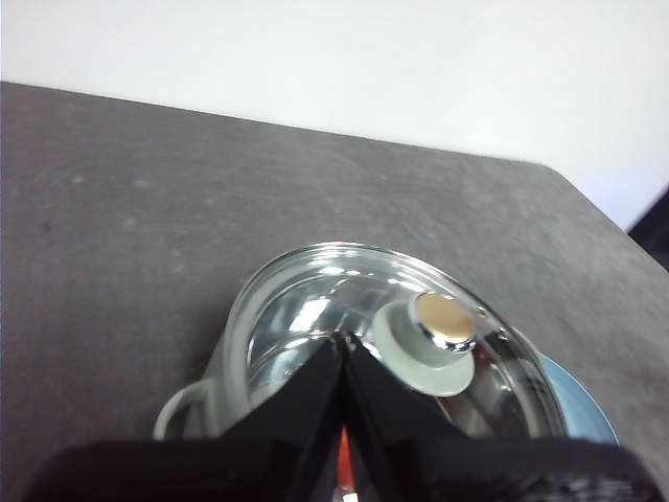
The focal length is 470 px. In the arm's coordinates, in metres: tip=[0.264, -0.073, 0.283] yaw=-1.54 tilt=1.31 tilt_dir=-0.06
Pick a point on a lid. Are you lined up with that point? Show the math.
Lid: at (303, 315)
Where the gripper would land, going straight down: below the picture
Gap right in the picture ≈ 0.025 m
Gap up in the picture ≈ 0.185 m
Picture right, in the arm's axes = (cos(yaw), sin(yaw)) = (cos(-1.54), sin(-1.54)) = (0.031, -1.000)
Picture up, in the arm's axes = (-sin(yaw), cos(yaw)) = (1.000, 0.031)
Move = gap right × picture right + gap up × picture up = 0.025 × (0.031, -1.000) + 0.185 × (1.000, 0.031) = (0.186, -0.019) m
New position = tip + move = (0.264, -0.073) + (0.186, -0.019) = (0.450, -0.092) m
Distance to move = √(0.186² + (-0.019)²) = 0.187 m
Lined up (within 0.02 m)? 0.187 ≥ 0.02, so no
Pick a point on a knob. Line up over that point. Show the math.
Knob: at (439, 335)
Where the gripper would land, going straight down: below the picture
Gap right in the picture ≈ 0.085 m
Gap up in the picture ≈ 0.107 m
Picture right, in the arm's axes = (cos(yaw), sin(yaw)) = (cos(-1.54), sin(-1.54)) = (0.031, -1.000)
Picture up, in the arm's axes = (-sin(yaw), cos(yaw)) = (1.000, 0.031)
Move = gap right × picture right + gap up × picture up = 0.085 × (0.031, -1.000) + 0.107 × (1.000, 0.031) = (0.110, -0.082) m
New position = tip + move = (0.264, -0.073) + (0.110, -0.082) = (0.374, -0.155) m
Distance to move = √(0.110² + (-0.082)²) = 0.137 m
Lined up to begin with (within 0.02 m)? 0.137 ≥ 0.02, so no
